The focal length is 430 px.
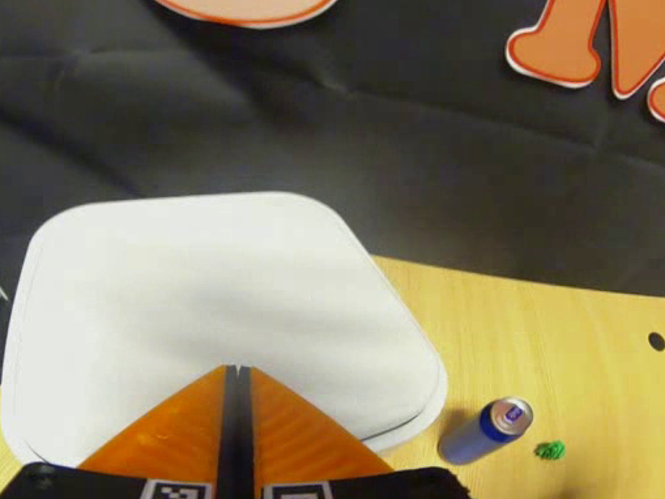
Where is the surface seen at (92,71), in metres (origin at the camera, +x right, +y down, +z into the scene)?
(-0.309, -0.262, 0.432)

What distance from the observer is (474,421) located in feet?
1.399

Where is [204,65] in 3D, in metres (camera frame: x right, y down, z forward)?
(-0.150, -0.254, 0.445)

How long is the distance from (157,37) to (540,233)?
640 millimetres

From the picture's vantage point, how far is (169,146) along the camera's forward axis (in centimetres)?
54.4

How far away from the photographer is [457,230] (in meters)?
0.629

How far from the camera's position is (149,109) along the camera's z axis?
0.491 m

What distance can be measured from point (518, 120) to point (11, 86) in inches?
27.35

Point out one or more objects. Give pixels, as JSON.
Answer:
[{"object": "small green crumpled paper", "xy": [549, 451]}]

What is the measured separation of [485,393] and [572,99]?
43.9cm

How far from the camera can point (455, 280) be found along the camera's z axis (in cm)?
70.4

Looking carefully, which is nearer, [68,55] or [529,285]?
[68,55]

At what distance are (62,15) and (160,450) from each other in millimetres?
558

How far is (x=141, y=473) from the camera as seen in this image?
0.084 m

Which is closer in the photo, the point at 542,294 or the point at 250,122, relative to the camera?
the point at 250,122

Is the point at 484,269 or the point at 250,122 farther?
the point at 484,269

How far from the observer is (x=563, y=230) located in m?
0.607

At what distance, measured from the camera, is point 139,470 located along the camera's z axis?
0.084 metres
